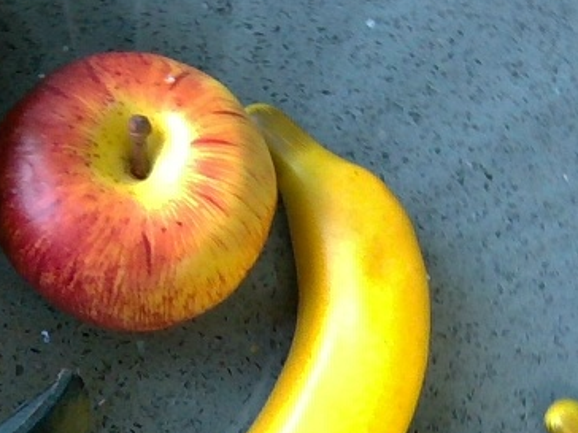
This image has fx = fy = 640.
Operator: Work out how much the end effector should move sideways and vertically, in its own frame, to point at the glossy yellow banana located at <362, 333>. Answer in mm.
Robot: Right by 14 mm; down by 35 mm
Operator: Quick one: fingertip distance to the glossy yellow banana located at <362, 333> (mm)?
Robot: 74 mm
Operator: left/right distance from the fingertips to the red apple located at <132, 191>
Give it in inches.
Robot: Left by 1.7 in
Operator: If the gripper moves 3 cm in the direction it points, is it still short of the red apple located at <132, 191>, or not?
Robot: Yep
